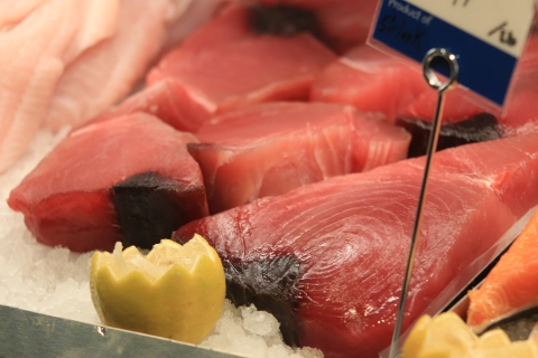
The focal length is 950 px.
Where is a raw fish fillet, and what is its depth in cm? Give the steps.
Location: (287, 149)
Opposite edges: (200, 162), (406, 133)
Apparent size = √((406 − 200)² + (162 − 133)²) = 208 px
Actual size ≈ 12.4 cm
Distance = focal length × actual size / apparent size = 950 × 12.4 / 208 = 56.6 cm
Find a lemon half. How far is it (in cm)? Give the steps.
Location: (160, 289)
Opposite edges: (90, 285), (224, 292)
Apparent size = √((224 − 90)² + (292 − 285)²) = 134 px
Actual size ≈ 6.2 cm
Distance = focal length × actual size / apparent size = 950 × 6.2 / 134 = 44.0 cm
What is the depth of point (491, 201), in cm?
49.5
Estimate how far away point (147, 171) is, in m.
0.534
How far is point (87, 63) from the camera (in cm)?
65.9
